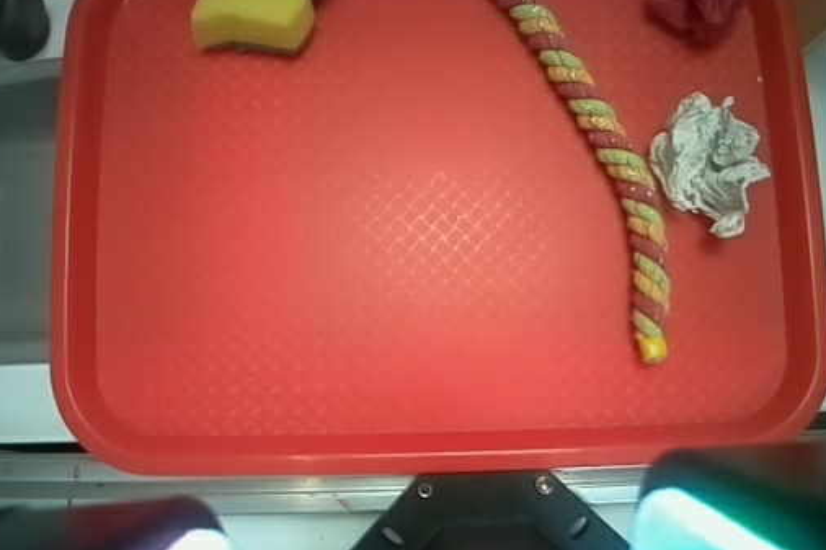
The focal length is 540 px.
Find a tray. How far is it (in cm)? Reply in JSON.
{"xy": [439, 413], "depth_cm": 28.1}
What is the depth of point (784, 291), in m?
0.286
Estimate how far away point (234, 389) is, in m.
0.280
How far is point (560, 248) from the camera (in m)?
0.286
